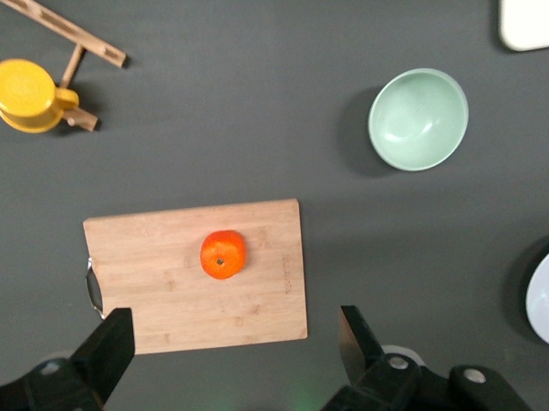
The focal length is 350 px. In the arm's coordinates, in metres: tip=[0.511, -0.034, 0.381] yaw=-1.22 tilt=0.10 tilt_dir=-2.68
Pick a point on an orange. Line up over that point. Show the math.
Orange: pixel (223, 251)
Where the gripper would land: (250, 188)
Error right in the picture: about -0.038 m
Error up in the picture: about -0.077 m
Picture right, in the arm's axes = (cos(yaw), sin(yaw)) = (cos(-1.22), sin(-1.22)) = (0.344, -0.939)
Picture up, in the arm's axes = (-sin(yaw), cos(yaw)) = (0.939, 0.344)
Move = error right * picture right + error up * picture up = -0.038 * (0.344, -0.939) + (-0.077) * (0.939, 0.344) = (-0.085, 0.009) m
New position = tip + move = (0.511, -0.034) + (-0.085, 0.009) = (0.426, -0.025) m
Distance to move = sqrt((-0.085)^2 + 0.009^2) = 0.085 m
Already lined up (within 0.02 m)? 0.085 >= 0.02, so no
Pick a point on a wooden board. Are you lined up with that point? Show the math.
Wooden board: pixel (144, 253)
Where the gripper would land: (250, 188)
Error right in the picture: about -0.168 m
Error up in the picture: about -0.098 m
Picture right, in the arm's axes = (cos(yaw), sin(yaw)) = (cos(-1.22), sin(-1.22)) = (0.344, -0.939)
Picture up, in the arm's axes = (-sin(yaw), cos(yaw)) = (0.939, 0.344)
Move = error right * picture right + error up * picture up = -0.168 * (0.344, -0.939) + (-0.098) * (0.939, 0.344) = (-0.150, 0.124) m
New position = tip + move = (0.511, -0.034) + (-0.150, 0.124) = (0.361, 0.090) m
Distance to move = sqrt((-0.150)^2 + 0.124^2) = 0.195 m
Lined up (within 0.02 m)? 0.195 >= 0.02, so no
